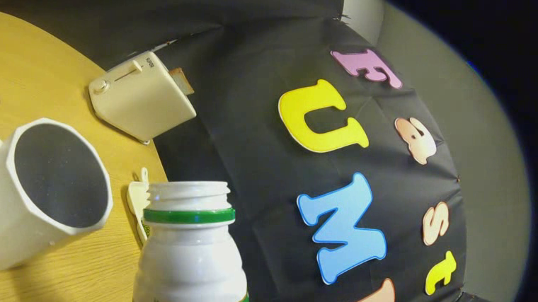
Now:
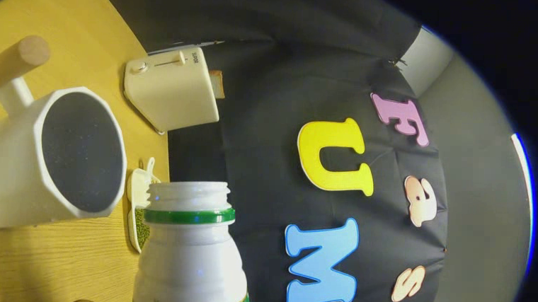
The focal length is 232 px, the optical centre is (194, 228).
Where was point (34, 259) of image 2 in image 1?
[56, 288]
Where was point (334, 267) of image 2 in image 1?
[357, 225]
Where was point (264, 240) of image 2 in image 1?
[280, 216]
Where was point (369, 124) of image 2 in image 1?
[341, 80]
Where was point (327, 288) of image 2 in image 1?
[356, 248]
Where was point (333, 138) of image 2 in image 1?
[312, 102]
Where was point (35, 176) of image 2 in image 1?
[22, 208]
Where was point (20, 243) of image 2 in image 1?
[38, 277]
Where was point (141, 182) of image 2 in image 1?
[140, 193]
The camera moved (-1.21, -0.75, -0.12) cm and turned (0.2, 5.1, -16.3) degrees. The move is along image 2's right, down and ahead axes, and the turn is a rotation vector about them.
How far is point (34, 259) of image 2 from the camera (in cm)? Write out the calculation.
Match in image 1: (56, 288)
Lens distortion: too large to triangulate
Depth by eye ≈ 15.7 cm
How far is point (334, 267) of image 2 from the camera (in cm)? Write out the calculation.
Match in image 1: (357, 225)
Lens distortion: too large to triangulate
Depth by eye ≈ 62.7 cm
